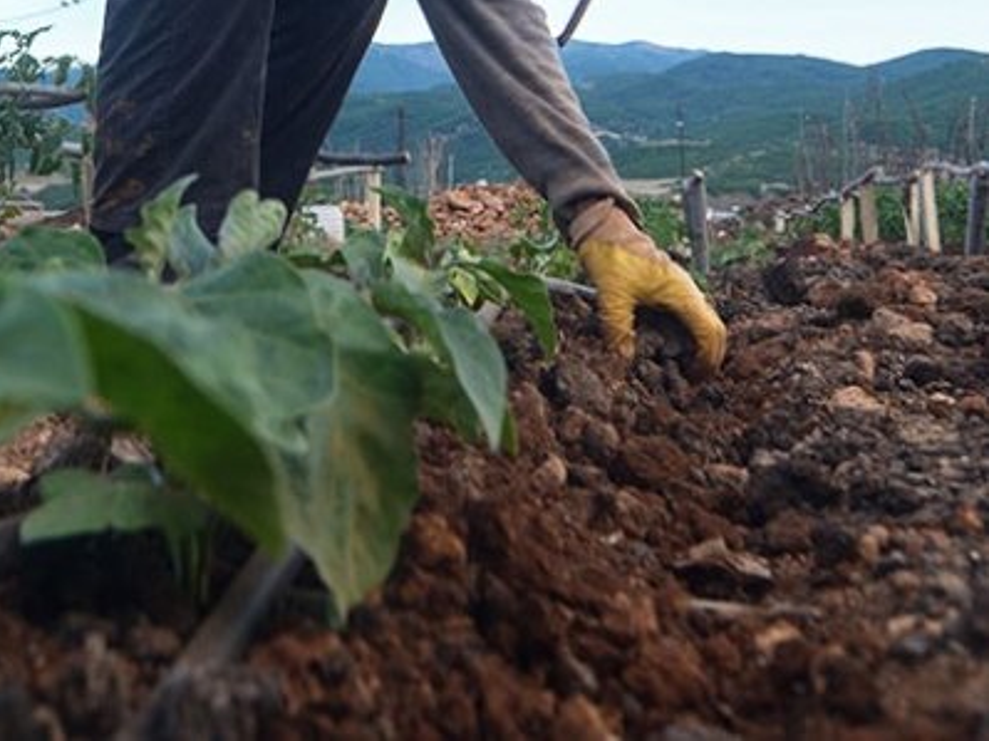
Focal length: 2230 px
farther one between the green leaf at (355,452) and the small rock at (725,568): the small rock
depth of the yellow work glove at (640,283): 6.3 ft
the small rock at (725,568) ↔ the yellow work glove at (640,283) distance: 2.2 ft
